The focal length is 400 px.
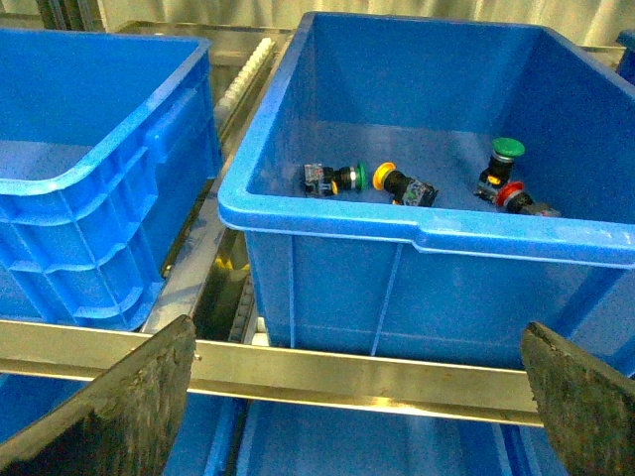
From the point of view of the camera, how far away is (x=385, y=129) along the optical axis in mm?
668

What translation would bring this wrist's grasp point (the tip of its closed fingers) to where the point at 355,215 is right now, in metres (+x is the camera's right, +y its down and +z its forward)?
(0.013, -0.036, 0.118)

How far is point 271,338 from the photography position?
13.04 inches

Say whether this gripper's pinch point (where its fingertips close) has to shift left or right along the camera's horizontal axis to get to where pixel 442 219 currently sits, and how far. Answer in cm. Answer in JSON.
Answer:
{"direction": "right", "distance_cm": 6.1}

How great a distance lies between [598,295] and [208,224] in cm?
34.2

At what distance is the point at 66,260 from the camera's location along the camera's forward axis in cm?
28.2

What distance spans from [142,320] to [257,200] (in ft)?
0.594

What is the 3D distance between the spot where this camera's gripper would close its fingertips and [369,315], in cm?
19.9

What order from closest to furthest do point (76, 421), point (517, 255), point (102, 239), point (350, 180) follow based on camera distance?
point (76, 421) → point (517, 255) → point (102, 239) → point (350, 180)

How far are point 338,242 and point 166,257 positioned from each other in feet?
0.716

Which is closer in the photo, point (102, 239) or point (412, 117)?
point (102, 239)

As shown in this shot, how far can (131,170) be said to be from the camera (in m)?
0.309

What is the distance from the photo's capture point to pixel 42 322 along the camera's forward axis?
329 millimetres

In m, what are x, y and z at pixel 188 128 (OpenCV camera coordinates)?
(-0.131, -0.117, 0.405)

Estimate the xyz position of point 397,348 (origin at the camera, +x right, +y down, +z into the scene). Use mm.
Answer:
(66, 86, 322)

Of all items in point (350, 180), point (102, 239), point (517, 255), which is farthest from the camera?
point (350, 180)

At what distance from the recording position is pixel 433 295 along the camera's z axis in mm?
271

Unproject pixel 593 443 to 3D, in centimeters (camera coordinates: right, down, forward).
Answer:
(5.5, 4.0, 7.7)

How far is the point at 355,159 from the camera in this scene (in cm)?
58.7

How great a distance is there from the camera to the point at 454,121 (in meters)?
0.652

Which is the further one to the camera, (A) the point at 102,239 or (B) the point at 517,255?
(A) the point at 102,239

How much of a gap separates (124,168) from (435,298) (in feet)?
0.815

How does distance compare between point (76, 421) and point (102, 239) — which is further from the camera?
point (102, 239)

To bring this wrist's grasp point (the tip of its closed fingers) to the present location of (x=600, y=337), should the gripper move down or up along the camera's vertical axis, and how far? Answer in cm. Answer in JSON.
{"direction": "down", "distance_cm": 4.7}

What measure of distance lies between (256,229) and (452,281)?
0.430 ft

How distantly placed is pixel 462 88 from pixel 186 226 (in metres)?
0.473

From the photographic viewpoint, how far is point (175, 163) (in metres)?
0.383
